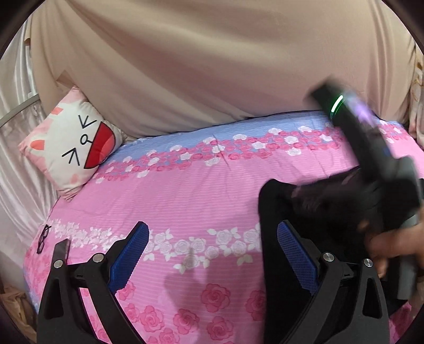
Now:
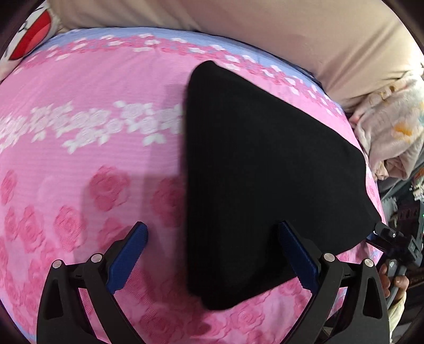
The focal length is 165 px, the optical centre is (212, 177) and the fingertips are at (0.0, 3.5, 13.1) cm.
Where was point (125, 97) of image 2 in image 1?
[215, 224]
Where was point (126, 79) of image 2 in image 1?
[210, 204]
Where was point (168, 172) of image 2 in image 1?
[256, 284]
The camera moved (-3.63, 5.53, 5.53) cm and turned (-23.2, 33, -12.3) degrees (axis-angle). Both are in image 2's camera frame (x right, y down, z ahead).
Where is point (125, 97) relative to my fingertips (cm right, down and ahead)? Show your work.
Match in image 1: (215, 224)
Lens distortion: too large to triangulate
Depth ≈ 16.0 cm
Right of the camera ≈ -10.5 cm
Down from the camera ≈ -9.6 cm
Offset = (right, down, depth) - fingertips = (-10.5, -9.6, 16.0) - (0.0, 3.5, 13.1) = (-10.5, -13.1, 2.9) cm
If I closed now, would that point be between the fingertips? no
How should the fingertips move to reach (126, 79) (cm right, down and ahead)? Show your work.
Match in image 1: (210, 204)
Lens distortion: too large to triangulate
Depth ≈ 17.5 cm
Right of the camera ≈ -12.1 cm
Down from the camera ≈ -13.6 cm
Offset = (right, down, depth) - fingertips = (-12.1, -13.6, 17.5) - (0.0, 3.5, 13.1) = (-12.1, -17.1, 4.4) cm
If I closed now, would that point be between the fingertips? no
